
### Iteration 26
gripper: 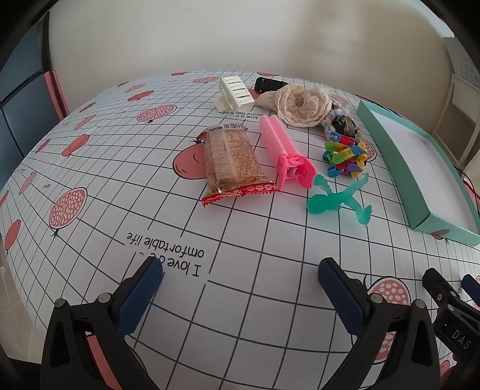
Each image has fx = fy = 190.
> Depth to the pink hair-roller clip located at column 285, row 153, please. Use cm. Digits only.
14.5

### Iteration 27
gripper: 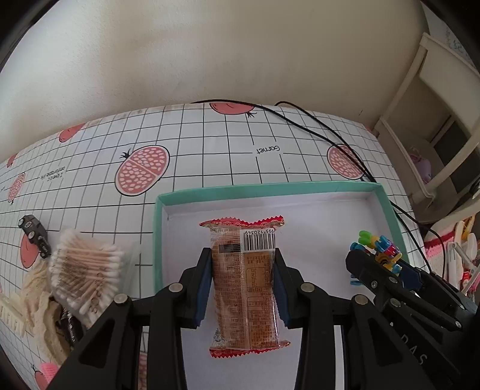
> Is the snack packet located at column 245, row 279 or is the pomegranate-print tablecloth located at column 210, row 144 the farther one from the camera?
pomegranate-print tablecloth
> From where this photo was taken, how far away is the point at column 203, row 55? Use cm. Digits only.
22.1
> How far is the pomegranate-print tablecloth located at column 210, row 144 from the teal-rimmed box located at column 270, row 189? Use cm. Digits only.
9.6
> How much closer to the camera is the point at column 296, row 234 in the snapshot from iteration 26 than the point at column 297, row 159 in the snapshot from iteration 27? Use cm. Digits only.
8.0
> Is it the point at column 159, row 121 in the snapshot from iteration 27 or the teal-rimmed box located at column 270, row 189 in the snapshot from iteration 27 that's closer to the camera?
teal-rimmed box located at column 270, row 189 in the snapshot from iteration 27

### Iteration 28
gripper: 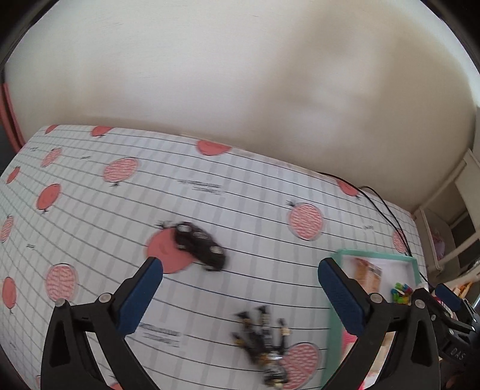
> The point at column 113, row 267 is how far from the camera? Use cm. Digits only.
17.9
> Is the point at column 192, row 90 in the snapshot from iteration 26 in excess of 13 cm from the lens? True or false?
true
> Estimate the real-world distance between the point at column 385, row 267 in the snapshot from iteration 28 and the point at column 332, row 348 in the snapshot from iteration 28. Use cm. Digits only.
18.0

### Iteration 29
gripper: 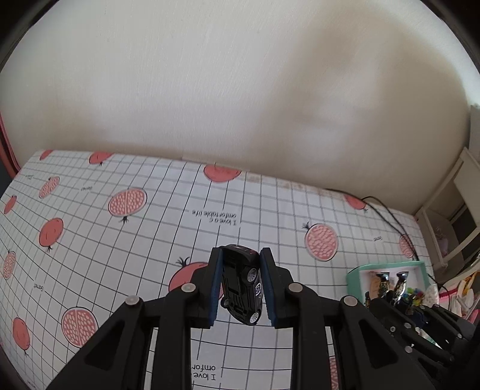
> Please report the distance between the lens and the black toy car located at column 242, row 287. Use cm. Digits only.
11.3
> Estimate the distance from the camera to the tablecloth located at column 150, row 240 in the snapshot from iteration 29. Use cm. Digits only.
22.8
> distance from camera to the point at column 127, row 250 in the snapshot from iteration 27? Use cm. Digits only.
13.7
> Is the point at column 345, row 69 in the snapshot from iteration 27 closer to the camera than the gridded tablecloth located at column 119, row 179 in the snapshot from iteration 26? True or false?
false
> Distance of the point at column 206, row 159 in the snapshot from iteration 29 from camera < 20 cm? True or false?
false
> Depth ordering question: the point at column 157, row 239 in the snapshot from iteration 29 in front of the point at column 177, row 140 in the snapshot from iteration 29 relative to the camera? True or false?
true
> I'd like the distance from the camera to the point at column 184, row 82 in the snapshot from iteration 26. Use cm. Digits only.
37.6
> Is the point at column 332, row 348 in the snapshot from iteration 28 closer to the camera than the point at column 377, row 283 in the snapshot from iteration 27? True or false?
false
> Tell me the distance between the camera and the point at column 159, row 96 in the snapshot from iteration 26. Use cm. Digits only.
31.8
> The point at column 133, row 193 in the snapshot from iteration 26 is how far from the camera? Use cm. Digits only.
14.6
